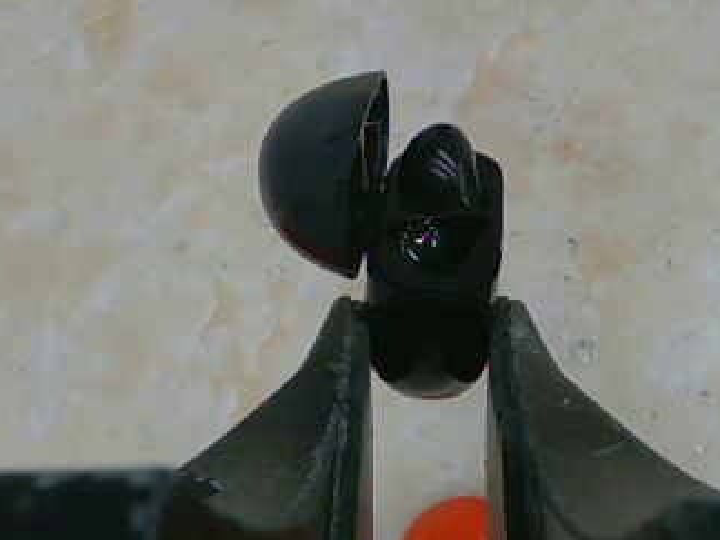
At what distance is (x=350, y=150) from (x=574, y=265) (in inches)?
8.80

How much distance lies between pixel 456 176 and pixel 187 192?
268 millimetres

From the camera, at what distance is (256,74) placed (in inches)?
15.87

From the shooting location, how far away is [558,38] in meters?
0.37

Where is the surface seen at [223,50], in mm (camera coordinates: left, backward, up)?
(64, -414, 105)

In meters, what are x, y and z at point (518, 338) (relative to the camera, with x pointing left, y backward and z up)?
(-0.023, -0.123, -0.010)

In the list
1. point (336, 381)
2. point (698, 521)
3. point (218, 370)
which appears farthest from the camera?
point (218, 370)

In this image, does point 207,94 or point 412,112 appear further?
point 207,94

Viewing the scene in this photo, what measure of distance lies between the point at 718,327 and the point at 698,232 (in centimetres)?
3.8

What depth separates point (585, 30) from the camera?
14.39 inches

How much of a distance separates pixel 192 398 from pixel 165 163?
0.11 meters

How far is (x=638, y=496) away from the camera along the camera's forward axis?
7.1 cm

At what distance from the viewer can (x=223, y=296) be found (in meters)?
0.37

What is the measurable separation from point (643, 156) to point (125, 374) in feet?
0.75

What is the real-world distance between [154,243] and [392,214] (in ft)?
0.89

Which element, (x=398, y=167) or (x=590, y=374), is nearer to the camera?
(x=398, y=167)

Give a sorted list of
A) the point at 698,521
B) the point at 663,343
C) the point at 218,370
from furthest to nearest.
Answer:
the point at 218,370 > the point at 663,343 > the point at 698,521

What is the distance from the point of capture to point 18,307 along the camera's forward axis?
394mm

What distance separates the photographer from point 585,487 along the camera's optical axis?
74 mm

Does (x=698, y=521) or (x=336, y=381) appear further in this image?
(x=336, y=381)

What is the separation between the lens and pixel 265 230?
1.228 feet

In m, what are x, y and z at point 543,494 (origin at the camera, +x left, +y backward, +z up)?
(-0.015, -0.071, -0.018)

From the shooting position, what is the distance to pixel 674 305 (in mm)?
317
